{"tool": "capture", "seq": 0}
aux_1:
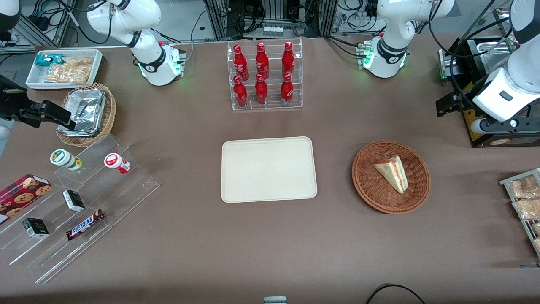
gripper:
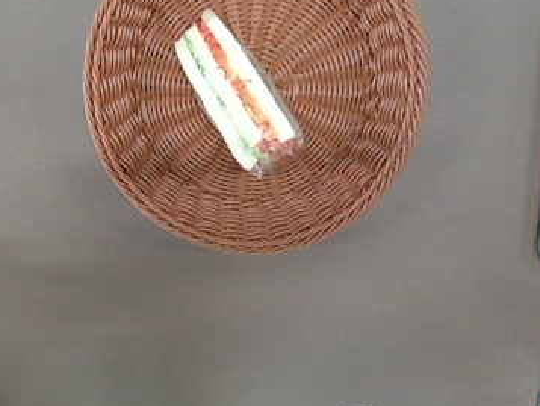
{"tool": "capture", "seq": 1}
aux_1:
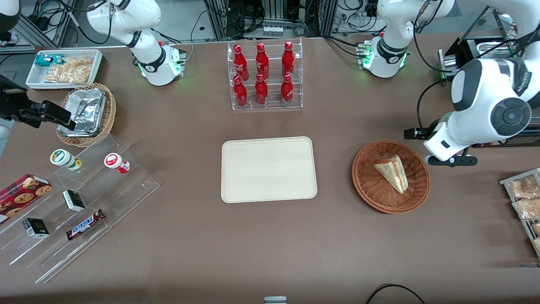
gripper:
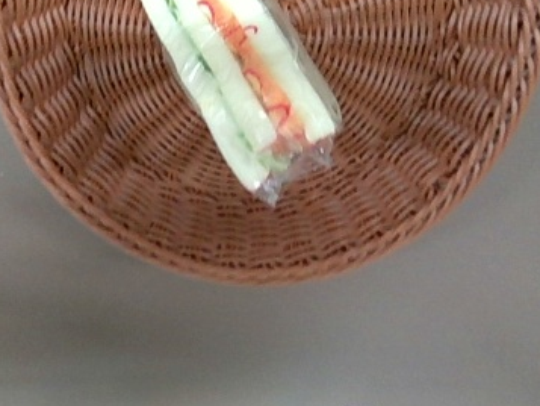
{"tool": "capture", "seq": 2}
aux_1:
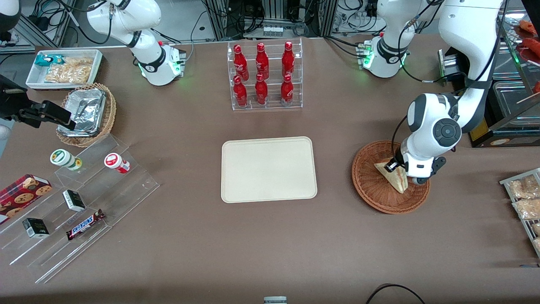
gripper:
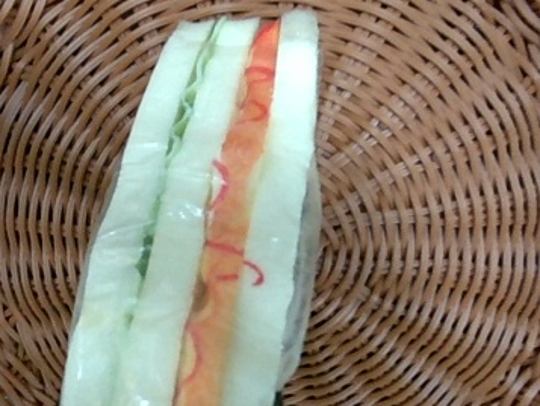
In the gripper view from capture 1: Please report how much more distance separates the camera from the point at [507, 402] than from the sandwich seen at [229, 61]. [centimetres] Roughly 22.4 cm
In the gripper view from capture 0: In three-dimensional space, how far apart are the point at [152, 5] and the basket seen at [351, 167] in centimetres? Roughly 23.1 cm
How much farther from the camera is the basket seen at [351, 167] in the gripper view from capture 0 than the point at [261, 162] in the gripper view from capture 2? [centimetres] 41.2 cm
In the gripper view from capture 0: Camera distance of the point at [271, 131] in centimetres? Roughly 44.7 cm
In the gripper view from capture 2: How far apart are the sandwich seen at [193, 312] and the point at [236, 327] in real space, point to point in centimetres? Roughly 1.0 cm
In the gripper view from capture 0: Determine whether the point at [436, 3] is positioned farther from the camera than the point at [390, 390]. Nope
